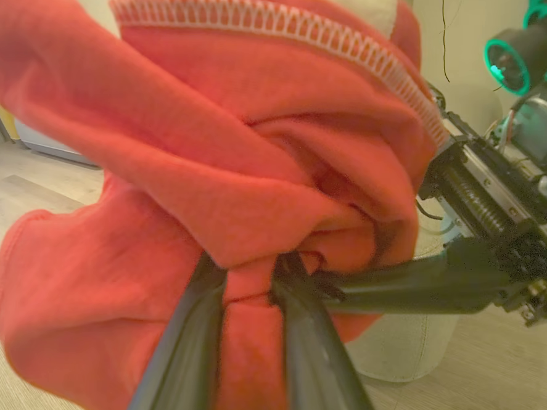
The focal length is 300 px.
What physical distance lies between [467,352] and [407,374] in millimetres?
254

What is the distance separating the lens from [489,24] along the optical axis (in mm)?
1385

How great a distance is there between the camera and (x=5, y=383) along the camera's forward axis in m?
0.64

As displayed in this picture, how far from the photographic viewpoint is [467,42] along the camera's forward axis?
1.47 metres

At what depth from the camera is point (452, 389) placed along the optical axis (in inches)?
22.07

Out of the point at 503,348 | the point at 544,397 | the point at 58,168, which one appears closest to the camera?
the point at 544,397

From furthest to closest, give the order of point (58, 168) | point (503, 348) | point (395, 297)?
point (58, 168) > point (503, 348) > point (395, 297)

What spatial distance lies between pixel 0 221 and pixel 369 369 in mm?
1674

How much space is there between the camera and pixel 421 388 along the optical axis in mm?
569

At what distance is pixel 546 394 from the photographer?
0.54m

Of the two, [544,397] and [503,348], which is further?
[503,348]

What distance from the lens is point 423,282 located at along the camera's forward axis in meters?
0.11

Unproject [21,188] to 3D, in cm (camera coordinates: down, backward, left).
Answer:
(-9.6, -165.0, 145.9)

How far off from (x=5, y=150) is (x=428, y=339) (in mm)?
3394

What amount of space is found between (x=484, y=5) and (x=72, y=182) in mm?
2270

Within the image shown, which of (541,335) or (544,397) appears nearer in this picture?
(544,397)

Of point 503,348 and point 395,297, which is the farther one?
point 503,348

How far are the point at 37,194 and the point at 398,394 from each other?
6.029ft

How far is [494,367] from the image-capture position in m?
0.59

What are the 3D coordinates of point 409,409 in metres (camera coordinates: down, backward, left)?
(0.361, -0.539, -0.239)

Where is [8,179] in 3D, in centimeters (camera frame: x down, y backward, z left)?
(-16.7, -182.8, 171.0)

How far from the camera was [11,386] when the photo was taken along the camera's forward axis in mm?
626

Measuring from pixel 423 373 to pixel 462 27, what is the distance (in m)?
1.63
